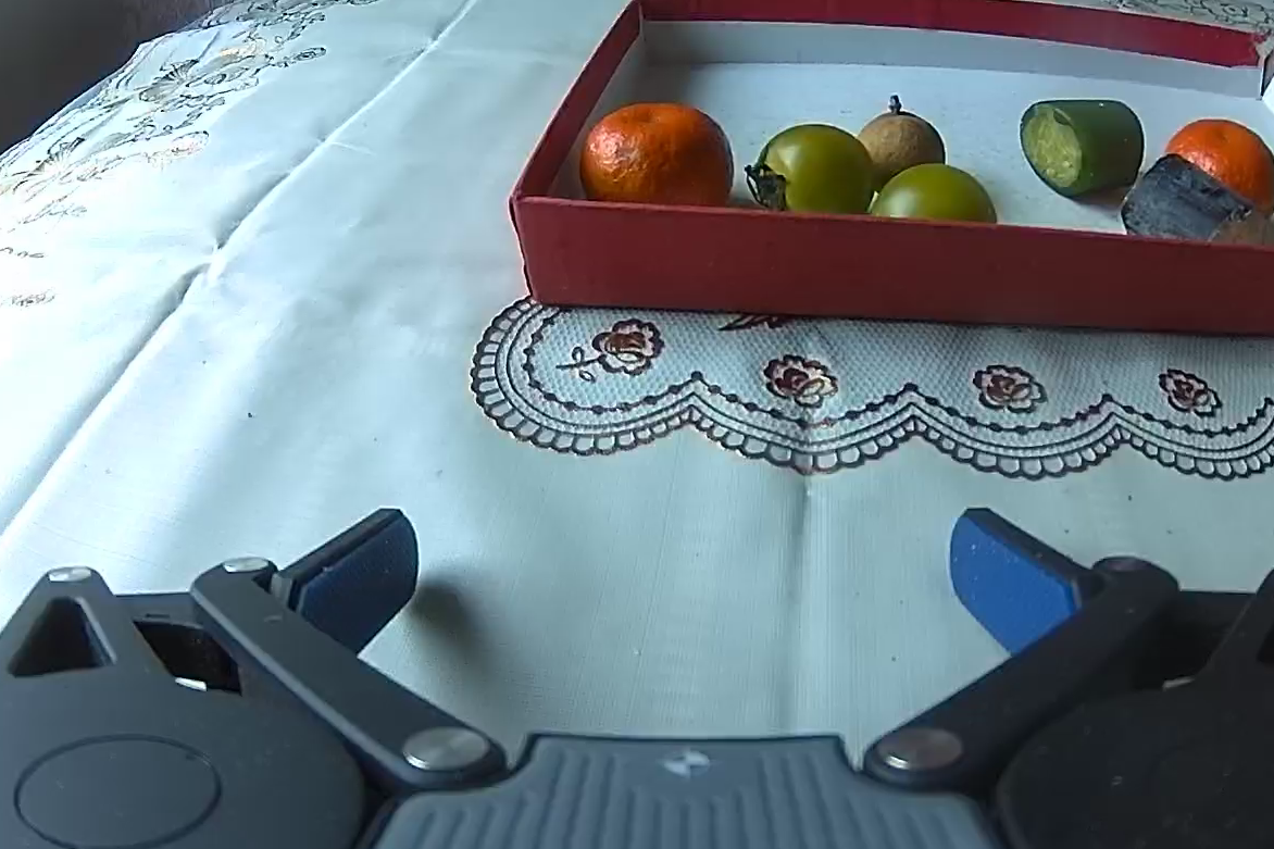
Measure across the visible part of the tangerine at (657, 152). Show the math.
Actual size ≈ 4.4 cm
Edge pixels: (582, 149), (732, 156)
Apparent size = √((732 - 582)² + (156 - 149)²) = 150 px
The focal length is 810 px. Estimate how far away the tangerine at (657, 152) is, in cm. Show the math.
Distance from the camera = focal length · actual size / apparent size = 810 · 4.4 / 150 = 23.8 cm
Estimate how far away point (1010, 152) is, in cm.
28.0
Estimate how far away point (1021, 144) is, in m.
0.286
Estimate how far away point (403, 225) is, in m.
0.260
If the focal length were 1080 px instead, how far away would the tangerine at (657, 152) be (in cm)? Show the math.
Distance from the camera = focal length · actual size / apparent size = 1080 · 4.4 / 150 = 31.7 cm
